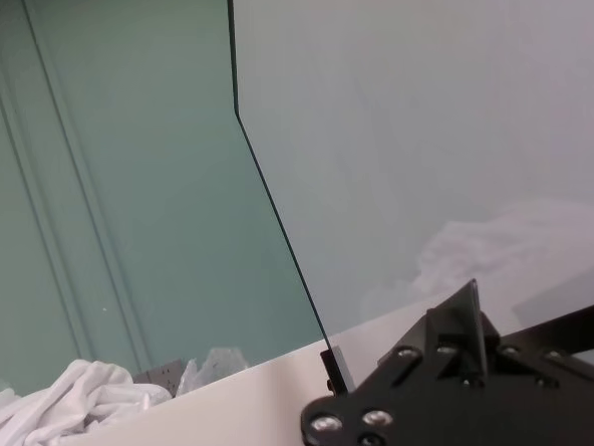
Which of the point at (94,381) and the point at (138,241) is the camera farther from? The point at (138,241).
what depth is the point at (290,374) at ~1.10 m.
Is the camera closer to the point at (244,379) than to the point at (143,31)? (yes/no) Yes.
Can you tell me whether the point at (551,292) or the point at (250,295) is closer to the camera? The point at (551,292).
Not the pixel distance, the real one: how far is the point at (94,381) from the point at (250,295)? ~0.47 m.
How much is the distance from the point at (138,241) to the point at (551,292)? ~1.48 m.
